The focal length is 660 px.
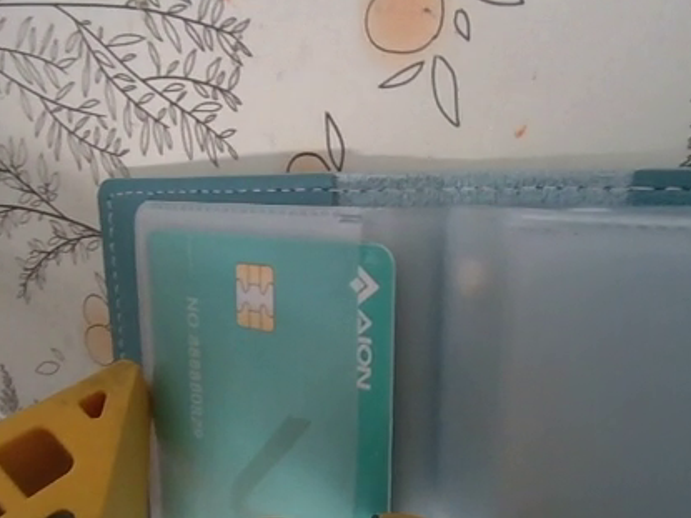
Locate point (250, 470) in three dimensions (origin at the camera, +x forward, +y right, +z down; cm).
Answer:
(11.7, -1.7, 3.9)

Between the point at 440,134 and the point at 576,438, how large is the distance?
0.049 m

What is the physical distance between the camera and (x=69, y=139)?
142mm

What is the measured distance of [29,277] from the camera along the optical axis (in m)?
0.155

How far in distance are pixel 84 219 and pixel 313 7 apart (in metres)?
0.070

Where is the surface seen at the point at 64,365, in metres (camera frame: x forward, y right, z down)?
(0.154, -0.067, 0.026)

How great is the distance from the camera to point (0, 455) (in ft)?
0.332

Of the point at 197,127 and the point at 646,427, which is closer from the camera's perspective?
the point at 646,427

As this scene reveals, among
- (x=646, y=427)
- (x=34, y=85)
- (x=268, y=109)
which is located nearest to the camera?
(x=646, y=427)

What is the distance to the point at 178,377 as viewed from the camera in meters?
0.124

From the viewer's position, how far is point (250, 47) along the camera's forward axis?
0.116 meters

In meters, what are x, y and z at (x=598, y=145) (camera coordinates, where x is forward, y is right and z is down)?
(0.091, 0.034, -0.015)

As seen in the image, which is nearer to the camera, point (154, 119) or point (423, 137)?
point (423, 137)

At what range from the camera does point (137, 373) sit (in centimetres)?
12.3

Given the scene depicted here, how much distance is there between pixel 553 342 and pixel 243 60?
0.071m

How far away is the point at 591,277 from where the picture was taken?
0.089 meters

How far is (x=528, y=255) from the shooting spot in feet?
0.308

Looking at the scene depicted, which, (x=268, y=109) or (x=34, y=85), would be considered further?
(x=34, y=85)

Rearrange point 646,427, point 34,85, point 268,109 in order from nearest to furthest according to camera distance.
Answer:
1. point 646,427
2. point 268,109
3. point 34,85

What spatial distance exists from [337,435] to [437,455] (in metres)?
0.017

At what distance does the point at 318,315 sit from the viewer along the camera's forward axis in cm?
10.6

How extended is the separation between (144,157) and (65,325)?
48mm
